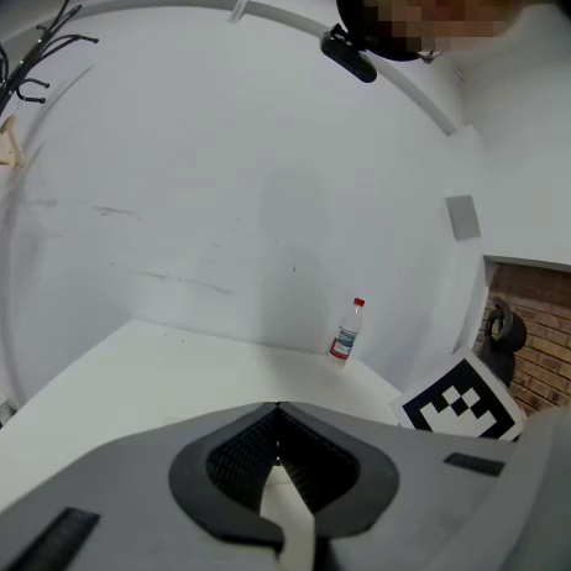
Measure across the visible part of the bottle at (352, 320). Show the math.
True span ≈ 19.9 cm
Endpoints: (337, 358), (361, 299)
Span in pixels = sqrt((361 - 337)^2 + (358 - 299)^2) = 64 px
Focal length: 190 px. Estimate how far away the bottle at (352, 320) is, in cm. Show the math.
Depth = focal length * true span / span in pixels = 190 * 19.9 / 64 = 59.1 cm
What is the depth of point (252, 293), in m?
0.565
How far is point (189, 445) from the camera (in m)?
0.057
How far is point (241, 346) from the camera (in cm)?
54.7
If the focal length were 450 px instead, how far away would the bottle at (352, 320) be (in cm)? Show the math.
Depth = focal length * true span / span in pixels = 450 * 19.9 / 64 = 139.9 cm
